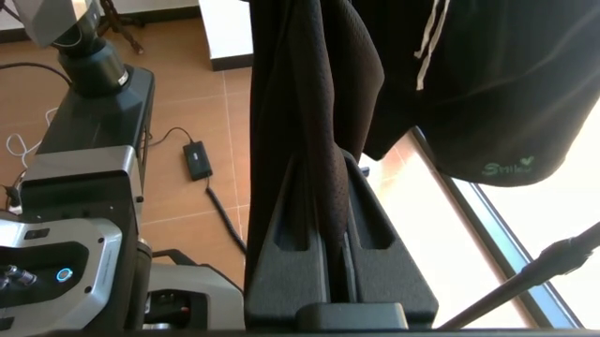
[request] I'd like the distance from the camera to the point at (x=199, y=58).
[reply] Around 209.4 cm
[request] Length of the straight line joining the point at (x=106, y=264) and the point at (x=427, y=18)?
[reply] Around 57.9 cm
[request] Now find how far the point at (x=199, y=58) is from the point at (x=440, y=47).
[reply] Around 194.4 cm
